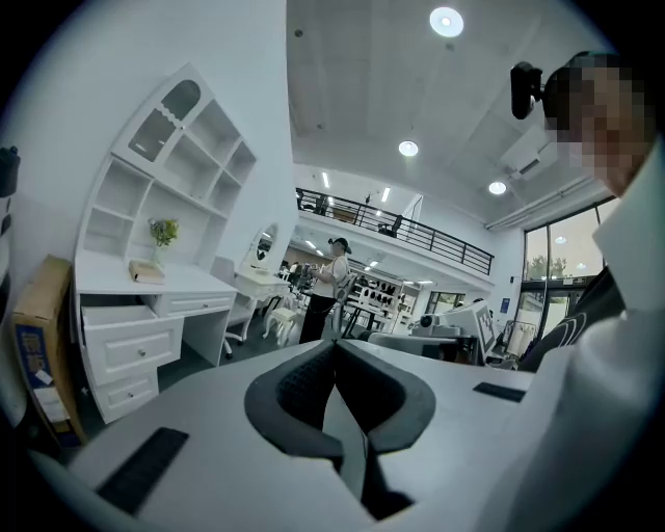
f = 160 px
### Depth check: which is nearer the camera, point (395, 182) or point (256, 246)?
point (256, 246)

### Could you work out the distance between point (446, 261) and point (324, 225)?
4.53 m

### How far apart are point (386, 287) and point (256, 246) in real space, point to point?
4.58 m

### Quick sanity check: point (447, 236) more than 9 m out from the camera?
no

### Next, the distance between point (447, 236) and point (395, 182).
2.82 m

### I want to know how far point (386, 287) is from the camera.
5.45 m

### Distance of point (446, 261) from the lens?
4.81 m

